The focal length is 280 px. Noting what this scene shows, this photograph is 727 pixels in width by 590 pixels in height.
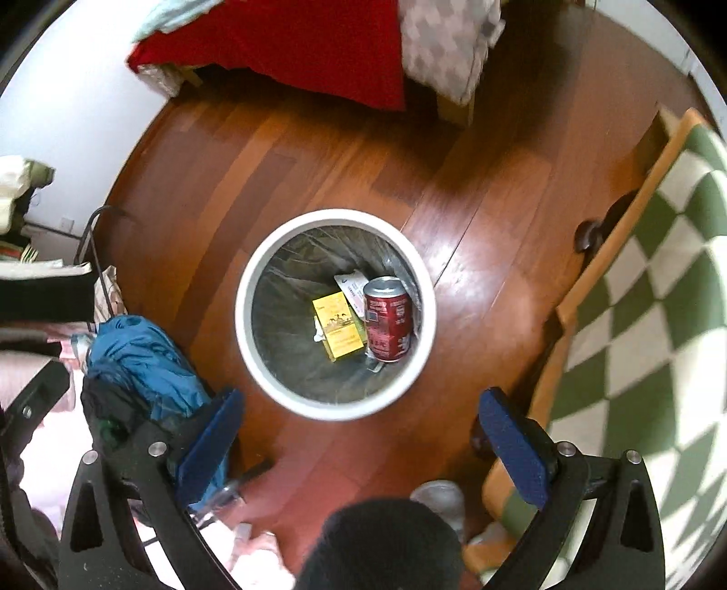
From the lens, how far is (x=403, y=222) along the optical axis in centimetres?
59.0

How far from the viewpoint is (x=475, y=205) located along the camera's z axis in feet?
1.809

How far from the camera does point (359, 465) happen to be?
1.835ft

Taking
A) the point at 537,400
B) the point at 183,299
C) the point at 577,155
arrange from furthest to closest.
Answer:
1. the point at 183,299
2. the point at 577,155
3. the point at 537,400

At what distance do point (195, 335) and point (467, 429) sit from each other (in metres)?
0.753

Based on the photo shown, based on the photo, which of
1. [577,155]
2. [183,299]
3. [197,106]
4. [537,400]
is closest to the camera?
[537,400]

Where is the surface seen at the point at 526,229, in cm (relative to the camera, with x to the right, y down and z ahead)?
(36.1, -17.5, 51.6)

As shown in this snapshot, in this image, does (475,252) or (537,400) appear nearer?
(537,400)

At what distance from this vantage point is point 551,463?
0.201 ft

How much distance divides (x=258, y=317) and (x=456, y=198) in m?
0.479

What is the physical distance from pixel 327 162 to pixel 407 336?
1.725ft

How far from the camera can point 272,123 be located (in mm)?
731

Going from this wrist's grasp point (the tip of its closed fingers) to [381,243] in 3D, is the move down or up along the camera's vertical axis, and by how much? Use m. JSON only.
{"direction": "up", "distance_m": 0.116}

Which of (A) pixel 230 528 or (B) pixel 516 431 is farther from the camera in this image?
(A) pixel 230 528

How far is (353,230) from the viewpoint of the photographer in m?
0.338

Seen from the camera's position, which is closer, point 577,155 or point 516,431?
point 516,431

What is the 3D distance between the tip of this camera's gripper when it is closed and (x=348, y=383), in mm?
283

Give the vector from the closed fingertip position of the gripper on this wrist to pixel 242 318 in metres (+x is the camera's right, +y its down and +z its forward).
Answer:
(-0.156, -0.025, 0.215)

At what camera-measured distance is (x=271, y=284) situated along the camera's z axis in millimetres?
384

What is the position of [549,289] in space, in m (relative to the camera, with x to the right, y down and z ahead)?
(0.396, -0.043, 0.494)

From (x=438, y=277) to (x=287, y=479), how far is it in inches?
23.90

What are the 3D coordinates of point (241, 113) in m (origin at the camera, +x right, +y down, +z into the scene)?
(-0.450, -0.737, 0.786)

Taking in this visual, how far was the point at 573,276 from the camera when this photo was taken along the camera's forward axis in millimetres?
479

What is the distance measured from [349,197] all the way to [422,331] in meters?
0.457

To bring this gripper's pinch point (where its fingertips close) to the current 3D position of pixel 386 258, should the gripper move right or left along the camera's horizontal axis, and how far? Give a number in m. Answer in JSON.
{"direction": "right", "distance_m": 0.032}

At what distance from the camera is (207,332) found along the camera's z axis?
2.305ft

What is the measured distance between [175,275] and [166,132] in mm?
889
